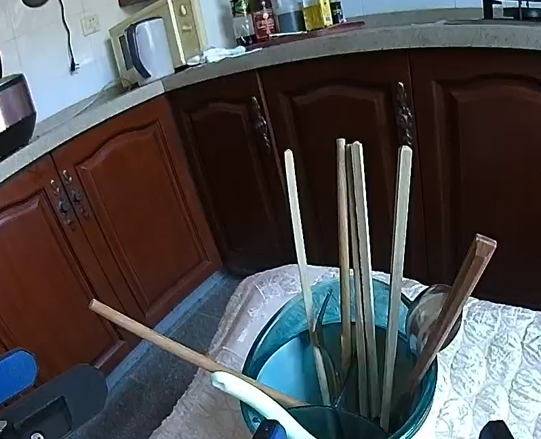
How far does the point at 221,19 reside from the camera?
139.4 cm

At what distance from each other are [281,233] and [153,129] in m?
0.529

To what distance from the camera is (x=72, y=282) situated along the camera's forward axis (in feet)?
3.632

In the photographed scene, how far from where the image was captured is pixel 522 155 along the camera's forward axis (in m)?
0.733

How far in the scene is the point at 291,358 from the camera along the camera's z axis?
274 millimetres

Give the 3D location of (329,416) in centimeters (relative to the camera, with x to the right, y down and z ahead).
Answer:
(3.3, 11.9, 23.1)

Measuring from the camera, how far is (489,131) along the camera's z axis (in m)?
0.756

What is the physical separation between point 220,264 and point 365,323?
4.375ft

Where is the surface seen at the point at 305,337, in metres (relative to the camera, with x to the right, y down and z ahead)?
(0.023, 0.080, 0.277)

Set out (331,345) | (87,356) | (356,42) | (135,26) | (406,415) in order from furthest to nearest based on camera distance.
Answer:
(135,26), (87,356), (356,42), (331,345), (406,415)

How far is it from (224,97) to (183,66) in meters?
0.359

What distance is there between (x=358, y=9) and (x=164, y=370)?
1.379 m

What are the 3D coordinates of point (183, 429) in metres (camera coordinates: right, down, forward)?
(-0.093, 0.194, 0.364)

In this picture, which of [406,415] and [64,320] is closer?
[406,415]

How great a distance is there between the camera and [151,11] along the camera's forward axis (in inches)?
54.34

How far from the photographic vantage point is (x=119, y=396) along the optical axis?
121.8cm

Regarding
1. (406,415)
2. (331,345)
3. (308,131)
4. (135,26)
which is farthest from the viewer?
(135,26)

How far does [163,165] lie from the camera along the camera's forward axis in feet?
4.335

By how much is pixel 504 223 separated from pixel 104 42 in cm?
168.7

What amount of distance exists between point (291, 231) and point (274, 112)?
1.212ft

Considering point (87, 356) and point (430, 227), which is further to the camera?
point (87, 356)

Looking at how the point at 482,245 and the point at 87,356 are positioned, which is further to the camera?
the point at 87,356

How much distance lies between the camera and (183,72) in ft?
3.911
